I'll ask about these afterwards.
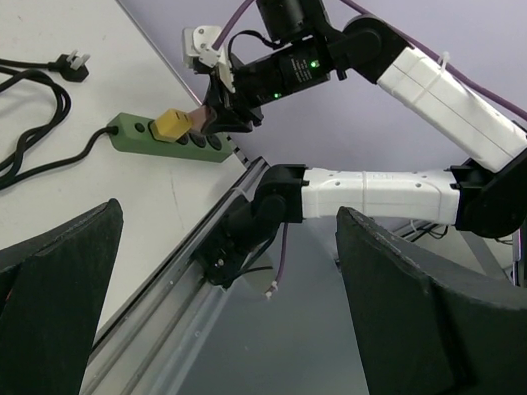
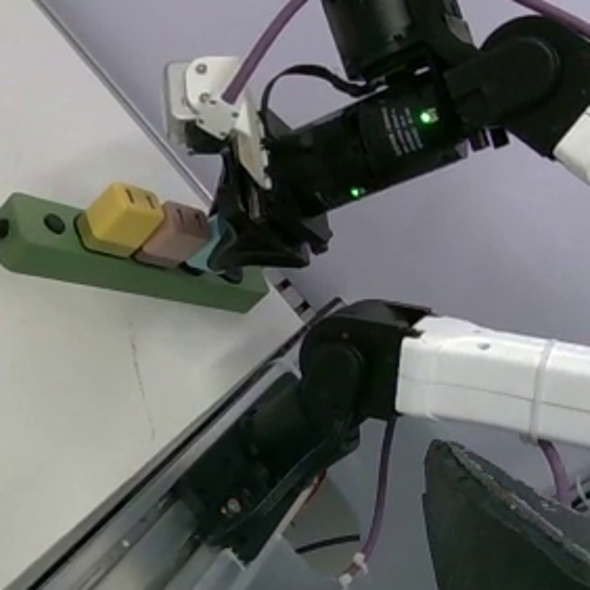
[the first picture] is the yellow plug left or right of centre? Left
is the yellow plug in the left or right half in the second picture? Left
